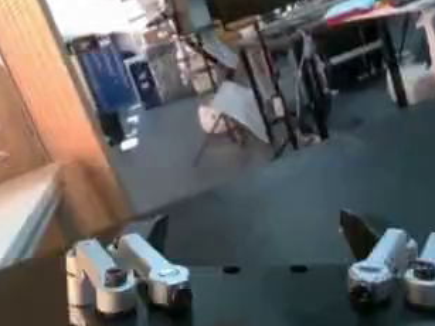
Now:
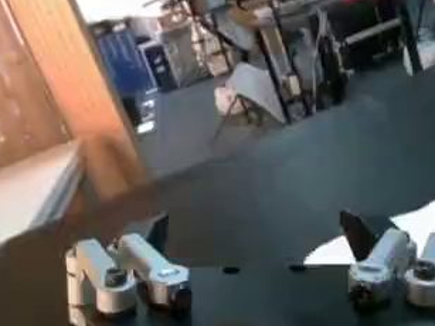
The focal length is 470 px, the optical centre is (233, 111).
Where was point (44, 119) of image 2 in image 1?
[22, 141]
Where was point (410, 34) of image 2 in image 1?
[392, 56]
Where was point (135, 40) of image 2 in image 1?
[120, 55]
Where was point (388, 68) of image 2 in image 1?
[372, 89]
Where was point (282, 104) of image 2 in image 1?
[266, 124]
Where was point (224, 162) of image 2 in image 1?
[202, 201]
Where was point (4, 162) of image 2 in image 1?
out of view
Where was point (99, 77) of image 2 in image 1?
[79, 103]
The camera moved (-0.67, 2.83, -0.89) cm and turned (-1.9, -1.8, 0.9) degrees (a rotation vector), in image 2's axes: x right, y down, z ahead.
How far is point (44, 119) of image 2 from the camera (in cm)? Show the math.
Same point in image 1: (22, 141)
Lens distortion: small
Without the rotation = (22, 141) rotated by (1.9, 1.8, -0.9) degrees = (40, 128)
Shift in y = 128 - 119 = 9 px, too small to triangulate
Depth by eye ≈ 139.3 cm
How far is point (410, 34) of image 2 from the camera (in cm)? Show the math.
Same point in image 1: (392, 56)
Lens distortion: small
Without the rotation = (392, 56) rotated by (1.9, 1.8, -0.9) degrees = (408, 37)
Shift in y = 37 - 34 = 3 px, too small to triangulate
Depth by eye ≈ 254.9 cm
